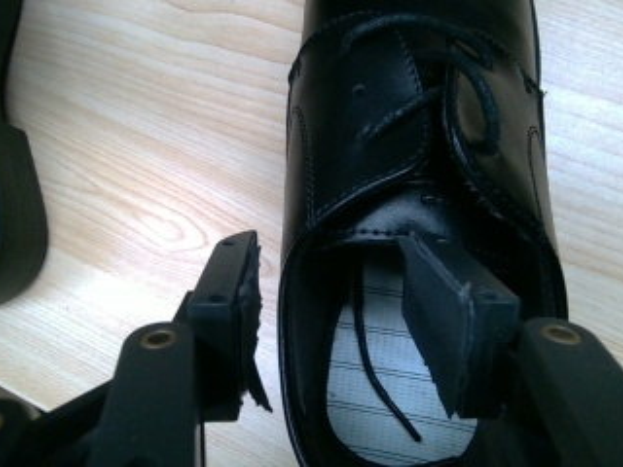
**Question:** Less than 47 centimeters between the lens and the point at x=156, y=205?
(1) Yes
(2) No
**Answer:** 1

**Question:** Less than 15 centimeters between the lens and the point at x=581, y=61?
(1) Yes
(2) No
**Answer:** 2

**Question:** Less than 30 centimeters between the lens and the point at x=263, y=61?
(1) Yes
(2) No
**Answer:** 1

**Question:** Less than 5 centimeters between the lens and the point at x=442, y=218?
(1) No
(2) Yes
**Answer:** 1

